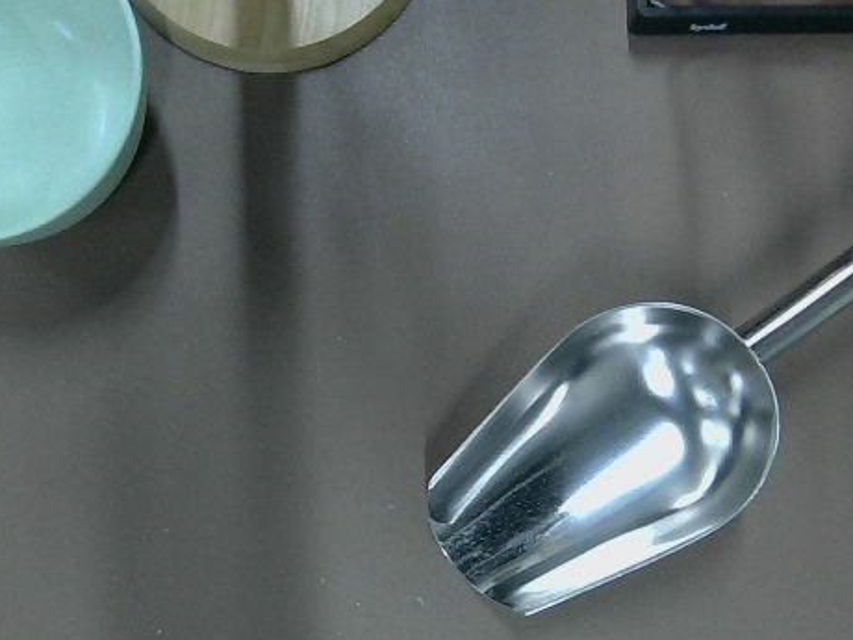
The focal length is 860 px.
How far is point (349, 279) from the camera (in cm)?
38.4
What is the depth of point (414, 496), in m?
0.380
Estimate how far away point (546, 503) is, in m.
0.361
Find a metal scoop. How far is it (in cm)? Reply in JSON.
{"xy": [635, 440], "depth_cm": 35.6}
